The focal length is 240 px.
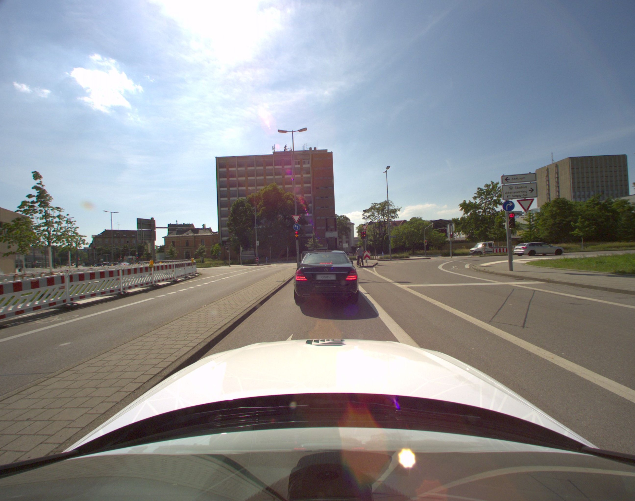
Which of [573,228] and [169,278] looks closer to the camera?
[169,278]

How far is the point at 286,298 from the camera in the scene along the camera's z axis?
7612mm

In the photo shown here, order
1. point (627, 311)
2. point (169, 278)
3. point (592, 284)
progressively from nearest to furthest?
point (627, 311) < point (592, 284) < point (169, 278)

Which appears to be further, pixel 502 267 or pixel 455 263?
pixel 455 263

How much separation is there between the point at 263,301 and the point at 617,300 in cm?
955

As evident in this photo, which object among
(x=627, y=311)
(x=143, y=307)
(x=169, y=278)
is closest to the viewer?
(x=627, y=311)

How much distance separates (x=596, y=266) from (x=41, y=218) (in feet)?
90.6

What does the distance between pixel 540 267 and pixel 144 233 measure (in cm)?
3456

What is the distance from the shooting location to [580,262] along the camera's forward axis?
43.4 ft

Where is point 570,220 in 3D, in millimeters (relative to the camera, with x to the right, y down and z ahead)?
(52964, -6114, 50610)

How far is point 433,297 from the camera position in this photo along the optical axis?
7243 mm

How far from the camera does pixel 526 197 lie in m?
12.7

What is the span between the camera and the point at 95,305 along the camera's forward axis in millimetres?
8189

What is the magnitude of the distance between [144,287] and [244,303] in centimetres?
858

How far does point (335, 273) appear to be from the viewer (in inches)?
244

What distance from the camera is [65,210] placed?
39.6 ft

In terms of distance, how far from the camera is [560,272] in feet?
37.1

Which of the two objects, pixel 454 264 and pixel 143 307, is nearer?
pixel 143 307

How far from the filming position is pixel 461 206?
53674 mm

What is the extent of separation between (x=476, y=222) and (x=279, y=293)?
55.2 meters

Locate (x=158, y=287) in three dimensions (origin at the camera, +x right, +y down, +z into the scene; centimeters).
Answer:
(-833, 191, 1211)

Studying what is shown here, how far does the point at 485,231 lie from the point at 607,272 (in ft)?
145

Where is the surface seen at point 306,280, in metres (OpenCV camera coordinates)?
(-0.39, 0.79, 6.09)
